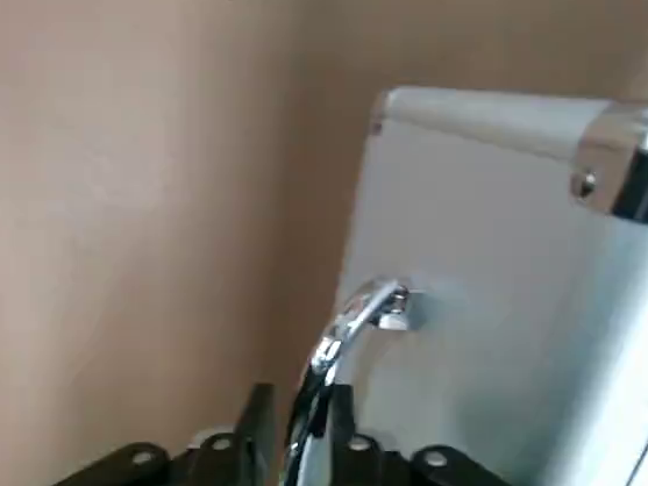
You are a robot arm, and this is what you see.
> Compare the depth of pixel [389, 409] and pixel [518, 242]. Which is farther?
pixel [389, 409]
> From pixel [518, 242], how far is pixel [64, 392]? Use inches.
17.1 inches
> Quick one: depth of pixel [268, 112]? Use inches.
13.7 inches
